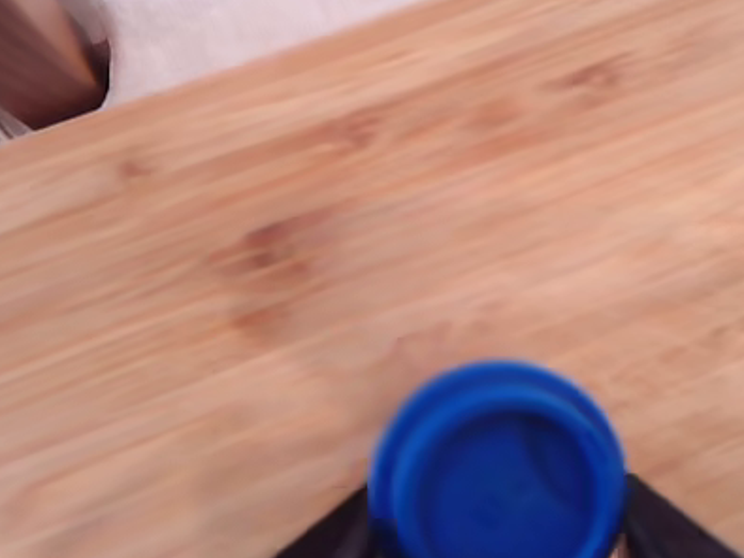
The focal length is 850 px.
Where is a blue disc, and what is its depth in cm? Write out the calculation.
Location: (498, 477)
Endpoints: (370, 495), (624, 495)
Apparent size = 624 - 370 = 254 px
True size ≈ 3.6 cm
Depth = focal length * true size / apparent size = 850 * 3.6 / 254 = 12.0 cm
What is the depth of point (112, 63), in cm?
28.5
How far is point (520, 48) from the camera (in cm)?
15.9
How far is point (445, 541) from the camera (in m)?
0.12
